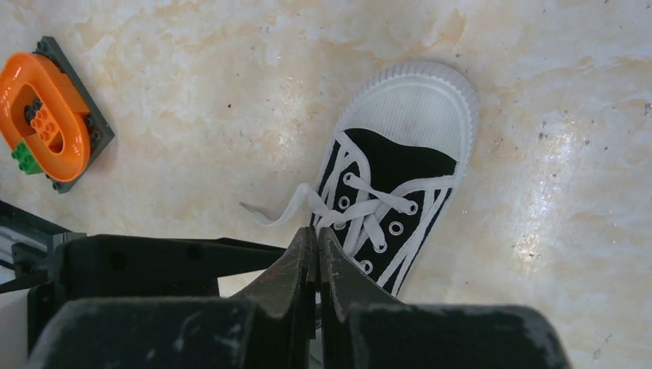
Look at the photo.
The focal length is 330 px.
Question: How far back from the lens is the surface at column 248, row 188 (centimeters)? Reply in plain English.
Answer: I'd say 30.4 cm.

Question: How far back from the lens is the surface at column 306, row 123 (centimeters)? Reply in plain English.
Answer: I'd say 26.8 cm.

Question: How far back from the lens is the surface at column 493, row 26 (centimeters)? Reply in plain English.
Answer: I'd say 20.5 cm.

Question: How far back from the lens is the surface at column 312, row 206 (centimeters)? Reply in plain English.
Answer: I'd say 22.8 cm.

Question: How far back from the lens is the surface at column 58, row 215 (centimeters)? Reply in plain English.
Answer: I'd say 43.0 cm.

